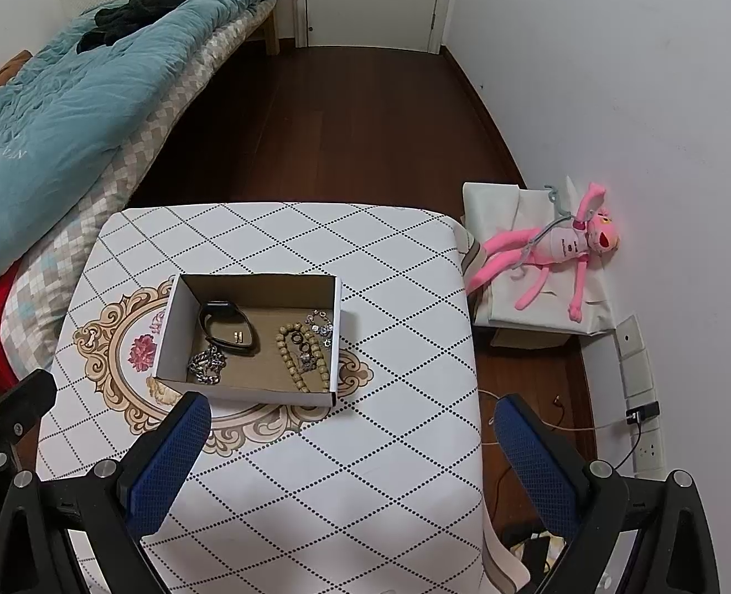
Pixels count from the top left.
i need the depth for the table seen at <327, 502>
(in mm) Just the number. 295
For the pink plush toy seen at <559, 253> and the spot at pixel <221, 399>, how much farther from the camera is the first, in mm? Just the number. 377
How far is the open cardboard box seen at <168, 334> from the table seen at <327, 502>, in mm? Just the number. 232
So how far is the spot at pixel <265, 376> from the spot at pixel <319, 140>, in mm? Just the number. 1122
